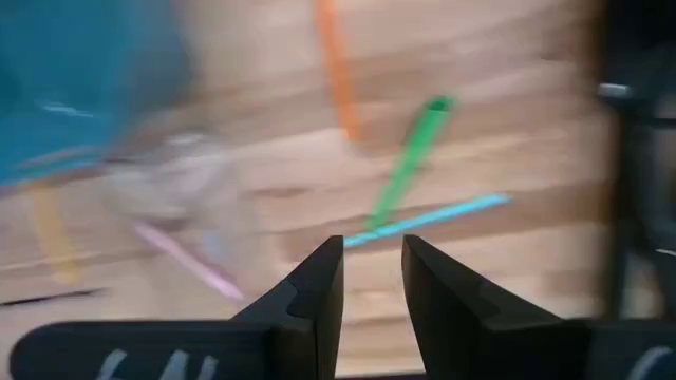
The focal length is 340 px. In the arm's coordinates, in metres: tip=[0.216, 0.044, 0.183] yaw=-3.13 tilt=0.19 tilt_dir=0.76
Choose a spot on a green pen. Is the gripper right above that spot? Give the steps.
Green pen: at (407, 158)
Spot straight below the gripper: (391, 101)
Offset right in the image: about 0.016 m
Offset up in the image: about -0.050 m
Image right, in the arm's axes = (cos(yaw), sin(yaw)) = (cos(-3.13), sin(-3.13)) = (-1.000, -0.012)
Image up, in the arm's axes = (-sin(yaw), cos(yaw)) = (0.012, -1.000)
Move = offset right * image right + offset up * image up = 0.016 * (-1.000, -0.012) + (-0.050) * (0.012, -1.000) = (-0.017, 0.050) m
New position = tip + move = (0.216, 0.044) + (-0.017, 0.050) = (0.199, 0.094) m
Length of the move = sqrt((-0.017)^2 + 0.050^2) = 0.053 m
Lined up (within 0.02 m)? 0.053 >= 0.02, so no
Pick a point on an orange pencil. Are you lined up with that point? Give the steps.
Orange pencil: at (337, 69)
Spot straight below the gripper: (391, 101)
Offset right in the image: about -0.046 m
Offset up in the image: about 0.025 m
Image right, in the arm's axes = (cos(yaw), sin(yaw)) = (cos(-3.13), sin(-3.13)) = (-1.000, -0.012)
Image up, in the arm's axes = (-sin(yaw), cos(yaw)) = (0.012, -1.000)
Move = offset right * image right + offset up * image up = -0.046 * (-1.000, -0.012) + 0.025 * (0.012, -1.000) = (0.046, -0.024) m
New position = tip + move = (0.216, 0.044) + (0.046, -0.024) = (0.262, 0.020) m
Length of the move = sqrt(0.046^2 + (-0.024)^2) = 0.052 m
Lined up (within 0.02 m)? 0.052 >= 0.02, so no
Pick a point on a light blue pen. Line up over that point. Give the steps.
Light blue pen: at (429, 220)
Spot straight below the gripper: (391, 101)
Offset right in the image: about 0.043 m
Offset up in the image: about -0.113 m
Image right, in the arm's axes = (cos(yaw), sin(yaw)) = (cos(-3.13), sin(-3.13)) = (-1.000, -0.012)
Image up, in the arm's axes = (-sin(yaw), cos(yaw)) = (0.012, -1.000)
Move = offset right * image right + offset up * image up = 0.043 * (-1.000, -0.012) + (-0.113) * (0.012, -1.000) = (-0.044, 0.112) m
New position = tip + move = (0.216, 0.044) + (-0.044, 0.112) = (0.172, 0.156) m
Length of the move = sqrt((-0.044)^2 + 0.112^2) = 0.120 m
Lined up before the move (within 0.02 m)? 0.120 >= 0.02, so no
